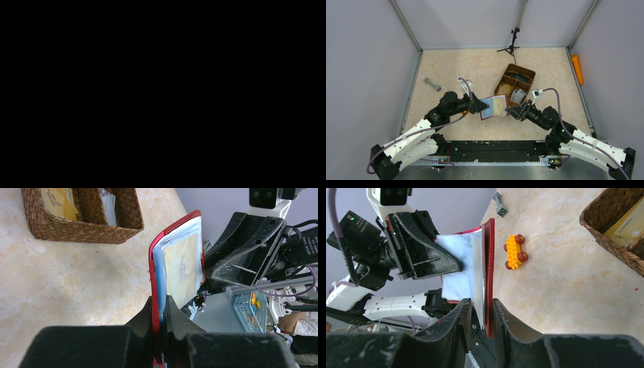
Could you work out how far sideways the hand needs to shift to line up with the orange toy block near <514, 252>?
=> From here, 85 mm to the right.
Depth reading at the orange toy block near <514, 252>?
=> Maybe 438 mm.
